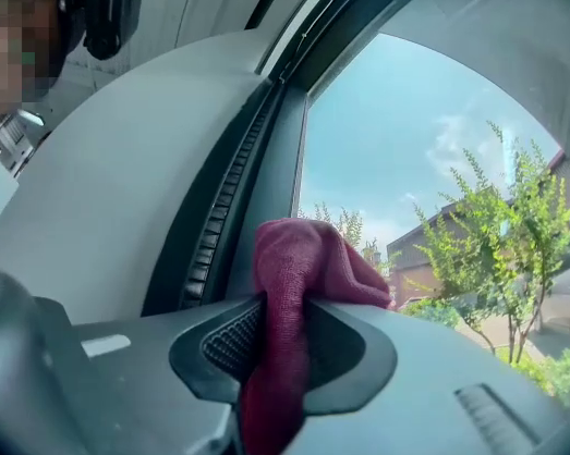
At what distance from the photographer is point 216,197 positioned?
16.6 centimetres

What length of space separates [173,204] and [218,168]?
7.0 cm

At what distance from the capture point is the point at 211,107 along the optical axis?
0.244 m

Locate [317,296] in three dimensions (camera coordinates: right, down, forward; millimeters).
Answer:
(20, 44, 99)

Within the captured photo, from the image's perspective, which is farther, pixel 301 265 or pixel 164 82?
pixel 164 82

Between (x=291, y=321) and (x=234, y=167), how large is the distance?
17.4cm

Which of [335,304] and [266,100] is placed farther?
[266,100]

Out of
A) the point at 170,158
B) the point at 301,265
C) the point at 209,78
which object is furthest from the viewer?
the point at 209,78

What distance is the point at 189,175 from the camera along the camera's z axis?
19.3cm

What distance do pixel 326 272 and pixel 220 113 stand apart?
0.313m

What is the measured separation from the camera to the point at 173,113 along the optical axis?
0.201 m

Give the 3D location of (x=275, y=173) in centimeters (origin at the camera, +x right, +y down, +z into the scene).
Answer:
(-1.3, -7.2, 21.4)

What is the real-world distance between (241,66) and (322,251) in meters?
0.536

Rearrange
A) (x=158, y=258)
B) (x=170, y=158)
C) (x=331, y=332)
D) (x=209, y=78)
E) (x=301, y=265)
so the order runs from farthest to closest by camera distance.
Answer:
(x=209, y=78)
(x=170, y=158)
(x=158, y=258)
(x=301, y=265)
(x=331, y=332)

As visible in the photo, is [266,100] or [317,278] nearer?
[317,278]

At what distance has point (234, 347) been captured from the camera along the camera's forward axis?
7.4 cm

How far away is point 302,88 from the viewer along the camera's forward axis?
1.115ft

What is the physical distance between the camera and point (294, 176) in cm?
23.3

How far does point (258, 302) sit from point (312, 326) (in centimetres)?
3.5

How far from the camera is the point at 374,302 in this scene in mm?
95

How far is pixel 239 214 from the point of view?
0.558 ft

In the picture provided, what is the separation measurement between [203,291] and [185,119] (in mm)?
256

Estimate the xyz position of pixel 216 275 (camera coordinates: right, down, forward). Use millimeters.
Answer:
(-61, 44, 140)
